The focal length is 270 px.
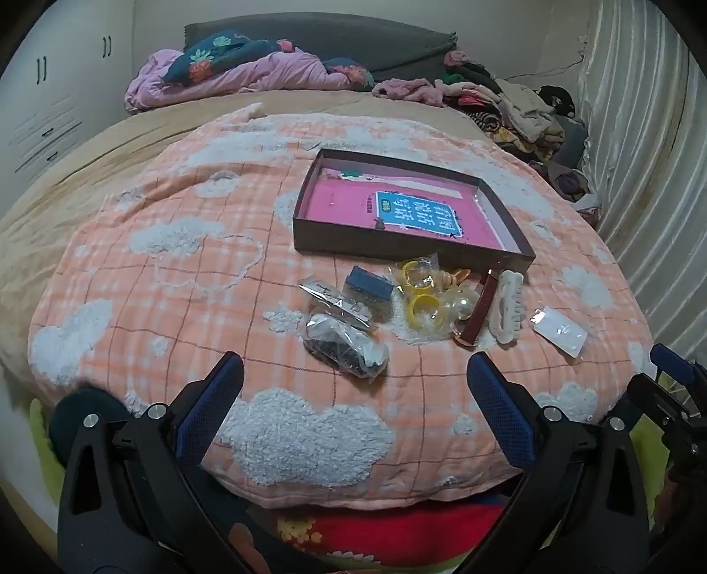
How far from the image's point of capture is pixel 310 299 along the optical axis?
23.5cm

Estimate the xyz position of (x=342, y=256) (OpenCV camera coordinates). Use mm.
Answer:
(-12, -28, 301)

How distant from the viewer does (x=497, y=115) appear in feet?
4.466

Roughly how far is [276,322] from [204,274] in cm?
10.0

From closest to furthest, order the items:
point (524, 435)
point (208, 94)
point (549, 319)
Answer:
point (524, 435) → point (549, 319) → point (208, 94)

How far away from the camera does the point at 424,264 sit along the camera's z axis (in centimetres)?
27.4

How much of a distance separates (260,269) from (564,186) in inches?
68.94

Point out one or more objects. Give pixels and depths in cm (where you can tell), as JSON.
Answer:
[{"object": "curtain", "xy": [640, 154]}, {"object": "maroon strap watch", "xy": [479, 309], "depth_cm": 24.6}, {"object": "blue case", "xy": [369, 285], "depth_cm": 24.7}, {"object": "peach cloud blanket", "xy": [177, 273], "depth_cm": 25.2}, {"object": "crumpled purple quilt", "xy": [229, 75], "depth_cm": 105.0}, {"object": "shallow dark box", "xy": [400, 247], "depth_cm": 29.2}]

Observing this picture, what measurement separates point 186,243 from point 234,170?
0.179 meters

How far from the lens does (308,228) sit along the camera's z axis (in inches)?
10.94

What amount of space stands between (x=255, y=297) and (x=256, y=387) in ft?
0.286

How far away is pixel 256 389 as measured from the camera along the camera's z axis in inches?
7.84

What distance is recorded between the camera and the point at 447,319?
254 mm

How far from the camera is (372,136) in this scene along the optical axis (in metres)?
0.655

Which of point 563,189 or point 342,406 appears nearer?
point 342,406

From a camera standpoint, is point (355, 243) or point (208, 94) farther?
point (208, 94)

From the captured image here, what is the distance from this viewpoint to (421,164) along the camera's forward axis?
0.446 meters

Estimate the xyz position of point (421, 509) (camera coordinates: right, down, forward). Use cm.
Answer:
(7.3, 24.4, 20.7)
